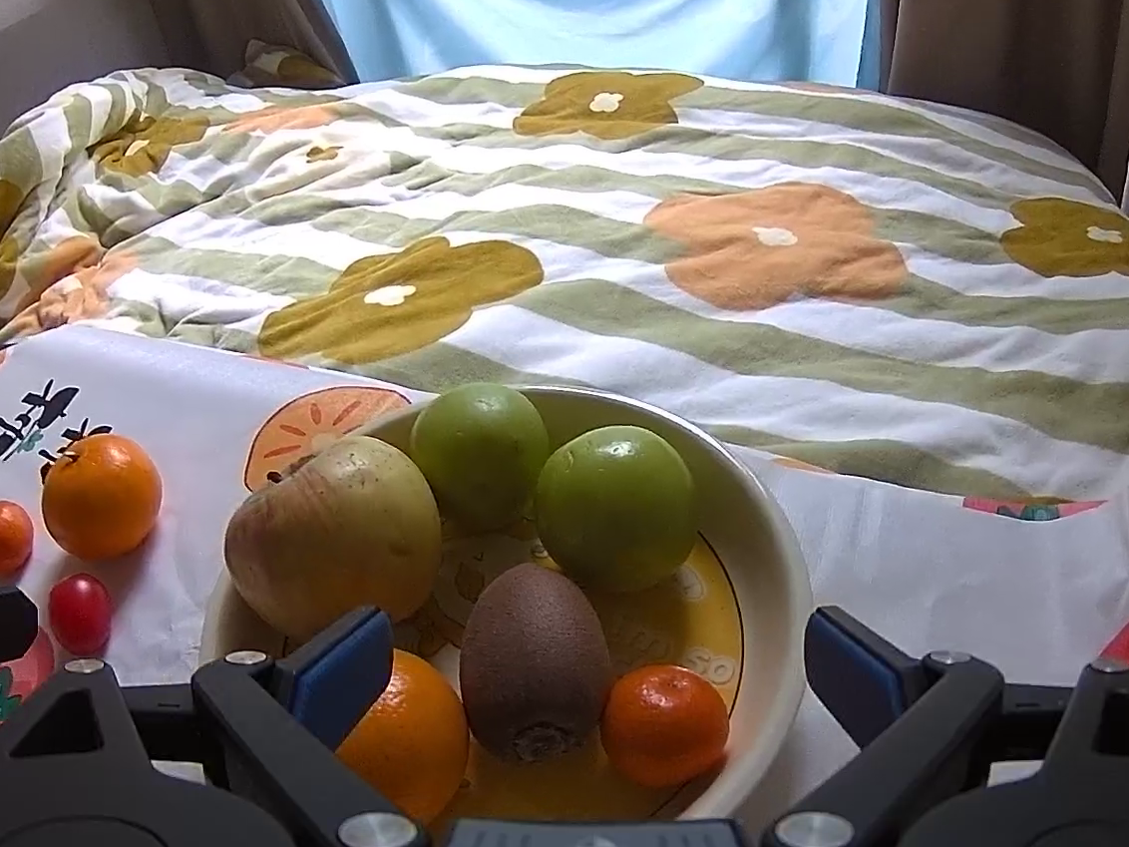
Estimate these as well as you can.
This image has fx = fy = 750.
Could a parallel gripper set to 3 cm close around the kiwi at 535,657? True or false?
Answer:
False
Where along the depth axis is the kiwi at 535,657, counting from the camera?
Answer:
Approximately 198 mm
